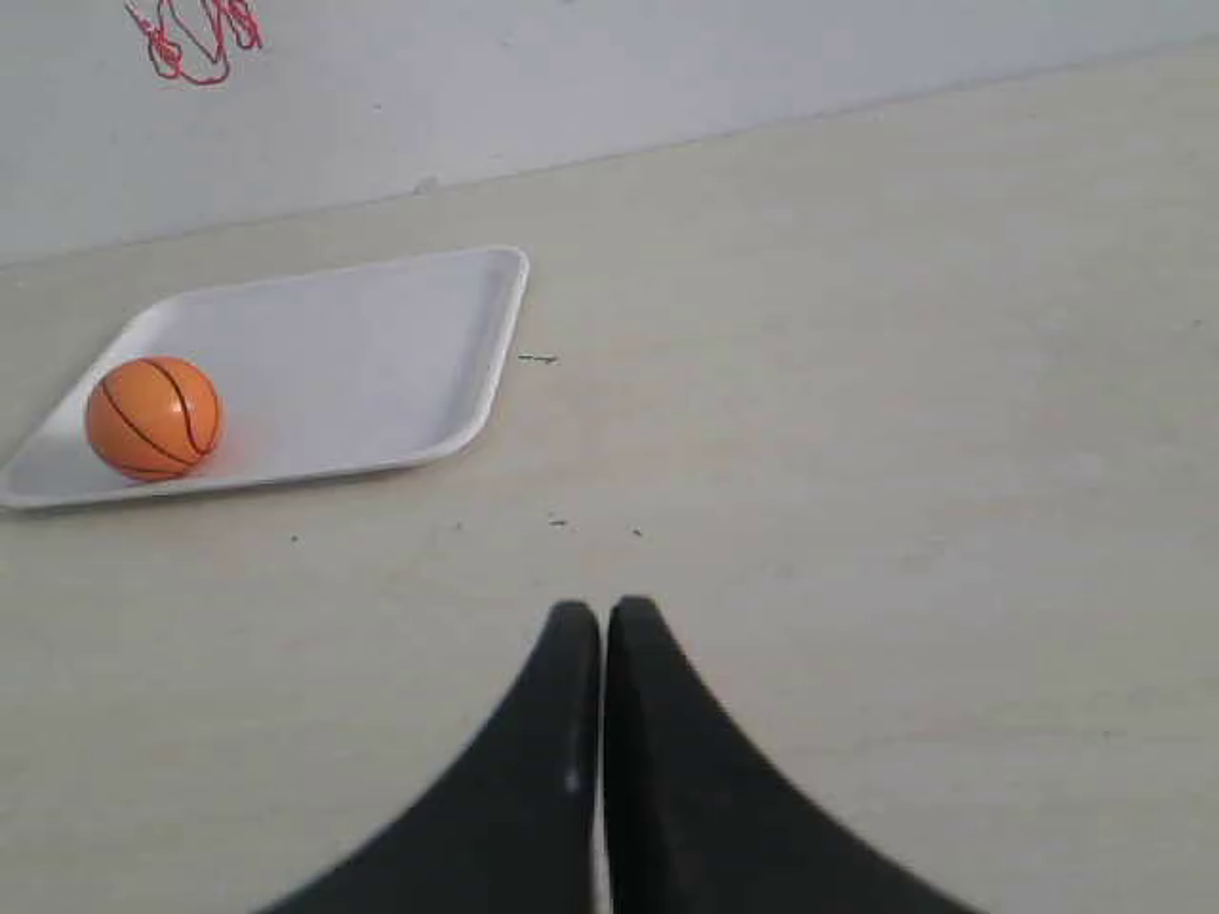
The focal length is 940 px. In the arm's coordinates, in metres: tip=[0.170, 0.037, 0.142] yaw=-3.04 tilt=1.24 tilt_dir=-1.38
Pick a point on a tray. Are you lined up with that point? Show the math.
Tray: at (364, 353)
Where the gripper would land, going straight down: below the picture
Offset right in the picture ≈ -0.174 m
Offset up in the picture ≈ 0.346 m
Picture right, in the arm's axes = (cos(yaw), sin(yaw)) = (cos(-3.04), sin(-3.04)) = (-0.995, -0.101)
Picture up, in the arm's axes = (-sin(yaw), cos(yaw)) = (0.101, -0.995)
Move = offset right · picture right + offset up · picture up = -0.174 · (-0.995, -0.101) + 0.346 · (0.101, -0.995) = (0.208, -0.327) m
Target = tip + move = (0.170, 0.037) + (0.208, -0.327) = (0.378, -0.290) m
Length of the move = √(0.208² + (-0.327)²) = 0.388 m
Lined up (within 0.02 m)? 0.388 ≥ 0.02, so no
